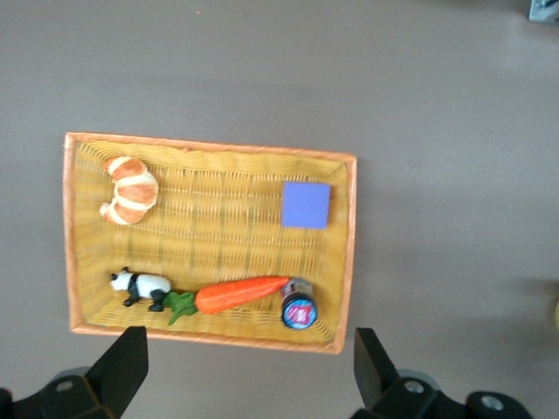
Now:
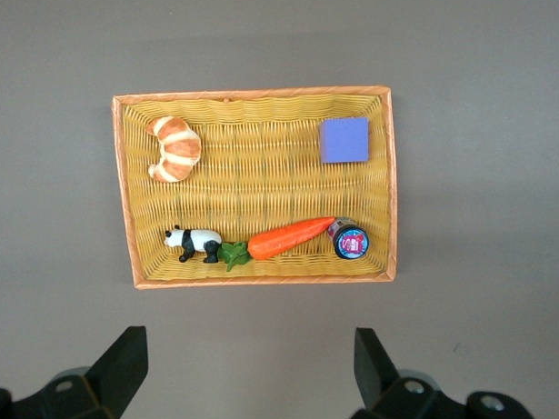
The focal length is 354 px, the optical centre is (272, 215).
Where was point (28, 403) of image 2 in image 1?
on the gripper
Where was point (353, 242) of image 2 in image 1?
[300, 312]
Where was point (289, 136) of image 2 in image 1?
[251, 189]
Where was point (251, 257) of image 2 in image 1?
[198, 310]
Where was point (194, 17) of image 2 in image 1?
[165, 55]
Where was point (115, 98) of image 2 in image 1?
[69, 134]
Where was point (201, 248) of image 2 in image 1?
[147, 295]
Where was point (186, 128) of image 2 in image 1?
[143, 171]
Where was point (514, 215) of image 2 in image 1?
[474, 293]
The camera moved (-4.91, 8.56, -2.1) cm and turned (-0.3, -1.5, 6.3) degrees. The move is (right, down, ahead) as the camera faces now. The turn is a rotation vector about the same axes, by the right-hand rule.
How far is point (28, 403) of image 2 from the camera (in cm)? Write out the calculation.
Match in image 1: it moves with the camera, so can't triangulate
Depth by eye: about 10.5 cm
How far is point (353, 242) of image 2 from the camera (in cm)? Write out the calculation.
Match in image 1: (300, 312)
Lens distortion: small
Without the rotation = (300, 312) rotated by (0.3, 1.5, -6.3) degrees = (320, 306)
Parallax in y = 306 - 242 = 64 px
Pixels from centre = 306 - 215 = 91 px
Depth = (focal length * move down - pixels from centre * move ahead) / parallax = (354 * 8.56 - 91 * (-2.1)) / 64 = (3030.24 - (-191.1)) / 64 = 3221.34 / 64 = 50.3 cm
